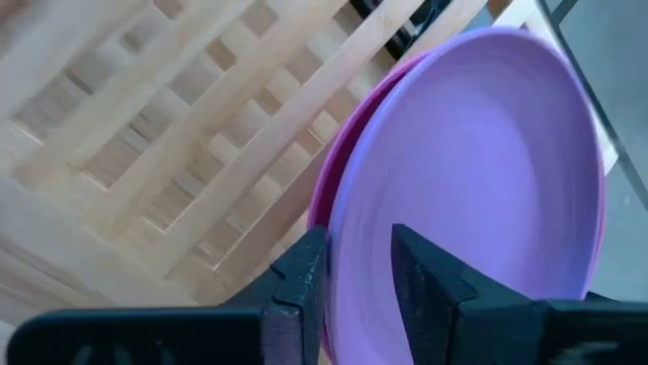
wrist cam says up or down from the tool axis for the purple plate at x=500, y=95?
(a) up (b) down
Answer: (a)
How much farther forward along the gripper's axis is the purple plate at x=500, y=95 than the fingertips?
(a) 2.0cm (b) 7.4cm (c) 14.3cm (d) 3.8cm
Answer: (b)
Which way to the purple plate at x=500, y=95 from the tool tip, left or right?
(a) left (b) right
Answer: (b)
